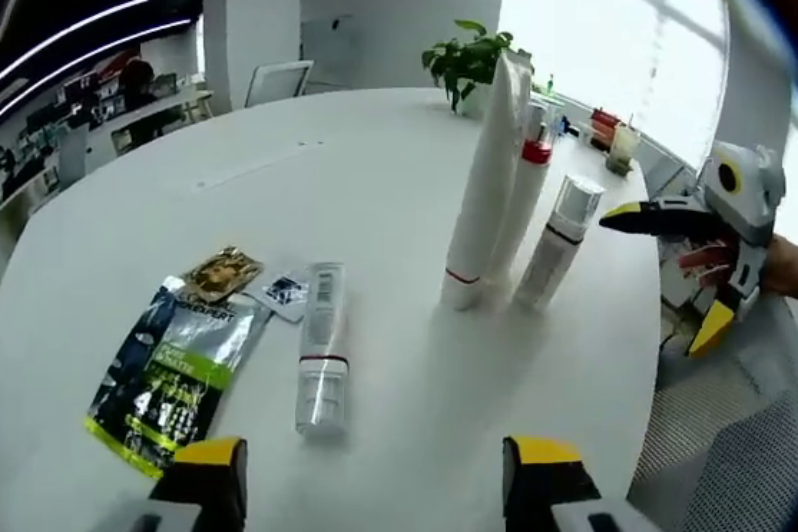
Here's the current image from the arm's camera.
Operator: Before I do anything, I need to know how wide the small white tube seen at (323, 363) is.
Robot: 2.6 centimeters
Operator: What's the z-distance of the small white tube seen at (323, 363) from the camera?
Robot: 16.8 centimeters
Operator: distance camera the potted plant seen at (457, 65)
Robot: 67.2 centimeters
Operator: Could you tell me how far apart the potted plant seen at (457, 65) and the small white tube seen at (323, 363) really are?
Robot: 94.2 centimeters
